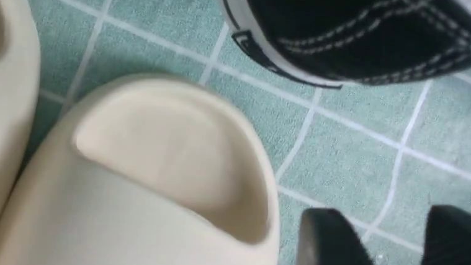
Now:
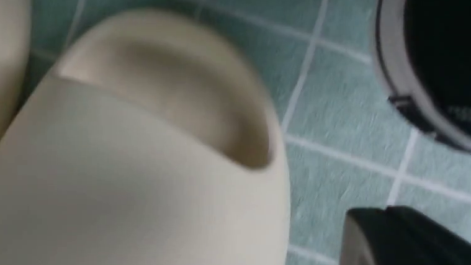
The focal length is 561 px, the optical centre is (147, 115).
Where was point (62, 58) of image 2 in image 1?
[77, 125]
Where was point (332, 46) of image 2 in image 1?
[329, 110]
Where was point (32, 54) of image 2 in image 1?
[37, 100]
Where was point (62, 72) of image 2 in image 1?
[76, 141]
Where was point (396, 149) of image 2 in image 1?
[373, 205]
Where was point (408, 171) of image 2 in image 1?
[380, 226]
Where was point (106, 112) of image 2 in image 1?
[123, 205]
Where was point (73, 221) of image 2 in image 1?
out of view
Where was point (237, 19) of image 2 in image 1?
[244, 80]
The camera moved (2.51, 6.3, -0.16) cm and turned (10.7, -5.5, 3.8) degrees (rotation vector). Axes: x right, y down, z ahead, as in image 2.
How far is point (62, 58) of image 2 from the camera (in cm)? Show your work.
In image 1: (77, 125)
Lens distortion: small
Without the rotation = (77, 125) rotated by (-10.7, 5.5, -3.8) degrees = (135, 234)
Parallax in y = 234 − 58 = 176 px
Pixels from centre = 234 − 115 = 119 px
Depth = (focal length × move down − pixels from centre × move ahead) / parallax = (561 × 6.3 − 119 × (-0.16)) / 176 = (3534.3 − (-19.04)) / 176 = 3553.34 / 176 = 20.2 cm
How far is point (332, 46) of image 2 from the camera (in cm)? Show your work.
In image 1: (329, 110)
Lens distortion: small
Without the rotation = (329, 110) rotated by (-10.7, 5.5, -3.8) degrees = (397, 203)
Parallax in y = 203 − 46 = 157 px
Pixels from centre = 203 − 115 = 88 px
Depth = (focal length × move down − pixels from centre × move ahead) / parallax = (561 × 6.3 − 88 × (-0.16)) / 157 = (3534.3 − (-14.08)) / 157 = 3548.38 / 157 = 22.6 cm
